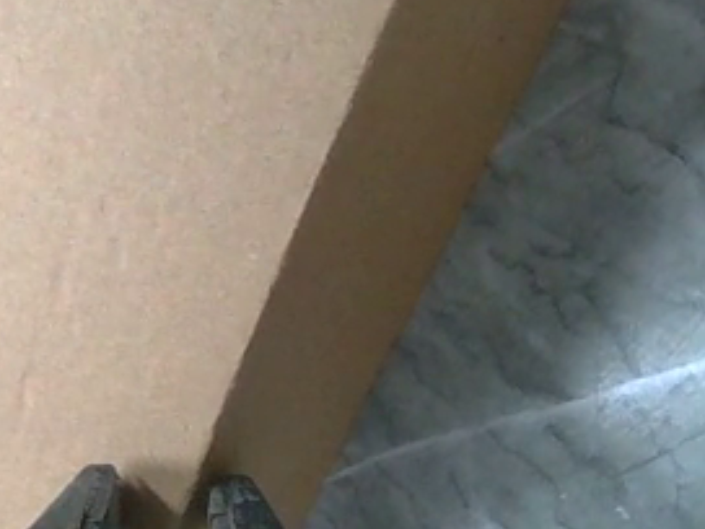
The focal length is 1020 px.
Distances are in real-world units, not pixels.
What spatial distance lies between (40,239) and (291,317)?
0.125 feet

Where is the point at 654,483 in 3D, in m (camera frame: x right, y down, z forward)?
(0.041, 0.030, 0.144)

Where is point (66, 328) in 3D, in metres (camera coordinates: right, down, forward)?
(-0.041, 0.009, 0.141)

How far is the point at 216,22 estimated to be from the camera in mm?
124

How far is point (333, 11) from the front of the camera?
11.8 cm

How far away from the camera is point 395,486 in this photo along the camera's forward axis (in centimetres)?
17.4

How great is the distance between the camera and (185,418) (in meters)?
0.133

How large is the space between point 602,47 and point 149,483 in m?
0.088

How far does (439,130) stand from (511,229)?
2.6 cm

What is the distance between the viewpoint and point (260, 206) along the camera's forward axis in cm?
12.5

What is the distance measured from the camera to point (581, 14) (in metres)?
0.155

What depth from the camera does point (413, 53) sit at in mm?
125

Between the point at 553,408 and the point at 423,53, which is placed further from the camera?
the point at 553,408

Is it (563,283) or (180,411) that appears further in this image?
(563,283)

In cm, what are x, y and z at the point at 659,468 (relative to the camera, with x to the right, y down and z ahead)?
(4.2, 2.8, 14.4)

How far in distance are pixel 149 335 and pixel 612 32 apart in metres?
0.077

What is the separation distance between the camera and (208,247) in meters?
0.129

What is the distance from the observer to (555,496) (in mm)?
154

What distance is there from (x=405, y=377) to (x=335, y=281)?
0.128 ft

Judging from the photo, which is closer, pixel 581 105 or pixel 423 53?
pixel 423 53

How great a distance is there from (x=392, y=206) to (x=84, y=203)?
0.042m
